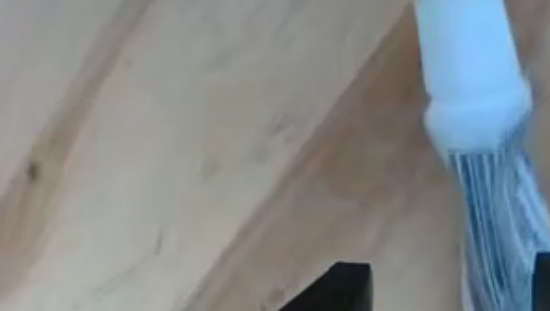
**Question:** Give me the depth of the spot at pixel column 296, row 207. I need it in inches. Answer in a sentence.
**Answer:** The spot at pixel column 296, row 207 sits 5.8 in from the camera.

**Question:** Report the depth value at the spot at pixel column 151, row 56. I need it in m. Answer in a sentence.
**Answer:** The spot at pixel column 151, row 56 appears at a camera distance of 0.145 m.

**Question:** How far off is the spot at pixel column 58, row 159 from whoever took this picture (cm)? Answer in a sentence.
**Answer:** The range from the camera to the spot at pixel column 58, row 159 is 15.8 cm.

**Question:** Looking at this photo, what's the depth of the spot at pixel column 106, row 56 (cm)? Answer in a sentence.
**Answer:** In camera coordinates, the spot at pixel column 106, row 56 has a depth of 14.8 cm.

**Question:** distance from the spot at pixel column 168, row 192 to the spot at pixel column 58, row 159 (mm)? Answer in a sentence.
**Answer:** The estimated distance from the spot at pixel column 58, row 159 to the spot at pixel column 168, row 192 is 27 mm.

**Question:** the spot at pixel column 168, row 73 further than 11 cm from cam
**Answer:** yes

